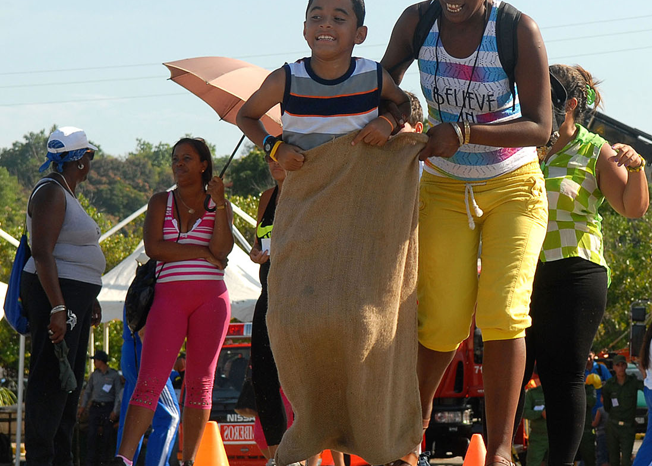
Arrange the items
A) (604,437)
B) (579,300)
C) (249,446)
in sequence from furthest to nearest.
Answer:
(604,437), (249,446), (579,300)

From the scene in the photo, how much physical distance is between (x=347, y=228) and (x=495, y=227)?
37.1 inches

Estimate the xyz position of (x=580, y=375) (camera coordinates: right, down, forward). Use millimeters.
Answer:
(1245, 695, 10541)

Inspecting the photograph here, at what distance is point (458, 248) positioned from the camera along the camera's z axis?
9.27m

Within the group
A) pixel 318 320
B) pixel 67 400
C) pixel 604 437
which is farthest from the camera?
pixel 604 437

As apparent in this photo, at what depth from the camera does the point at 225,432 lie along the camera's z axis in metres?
26.5

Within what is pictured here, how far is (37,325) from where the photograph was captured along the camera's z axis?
12.5 m

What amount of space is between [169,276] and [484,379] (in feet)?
12.4

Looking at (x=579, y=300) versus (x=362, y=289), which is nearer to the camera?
(x=362, y=289)

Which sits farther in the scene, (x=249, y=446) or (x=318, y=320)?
(x=249, y=446)

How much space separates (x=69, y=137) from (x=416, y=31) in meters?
4.28

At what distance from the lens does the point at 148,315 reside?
494 inches

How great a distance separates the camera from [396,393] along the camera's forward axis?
28.3 ft

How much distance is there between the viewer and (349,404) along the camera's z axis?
27.7 ft

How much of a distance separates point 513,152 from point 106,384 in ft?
82.2

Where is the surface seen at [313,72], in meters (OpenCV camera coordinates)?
(-0.05, -0.66, 8.90)

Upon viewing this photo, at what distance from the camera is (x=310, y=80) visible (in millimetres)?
8848

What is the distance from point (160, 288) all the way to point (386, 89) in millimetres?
3889

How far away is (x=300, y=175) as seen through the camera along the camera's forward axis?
880 centimetres

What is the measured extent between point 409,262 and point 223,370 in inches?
803

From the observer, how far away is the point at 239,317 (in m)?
30.6

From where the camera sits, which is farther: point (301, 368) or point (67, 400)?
point (67, 400)

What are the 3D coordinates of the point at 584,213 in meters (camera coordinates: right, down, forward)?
(1.29, -0.10, 10.80)
